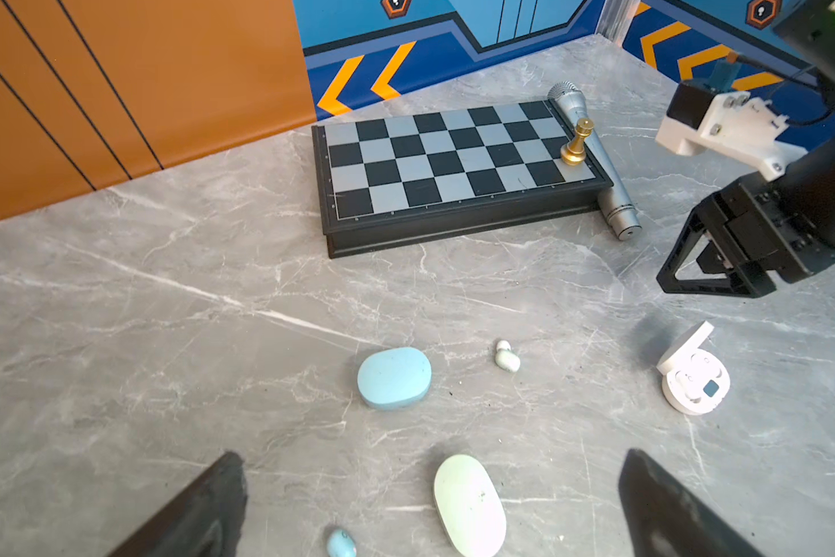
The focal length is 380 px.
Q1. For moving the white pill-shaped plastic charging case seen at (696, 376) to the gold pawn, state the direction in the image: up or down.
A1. up

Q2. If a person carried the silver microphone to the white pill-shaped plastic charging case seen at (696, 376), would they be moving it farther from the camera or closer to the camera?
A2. closer

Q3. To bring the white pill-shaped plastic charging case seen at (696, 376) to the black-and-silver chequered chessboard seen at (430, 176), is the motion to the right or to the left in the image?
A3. left

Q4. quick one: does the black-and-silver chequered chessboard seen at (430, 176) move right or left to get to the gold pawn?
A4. right

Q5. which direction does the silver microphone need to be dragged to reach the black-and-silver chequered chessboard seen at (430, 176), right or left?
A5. left

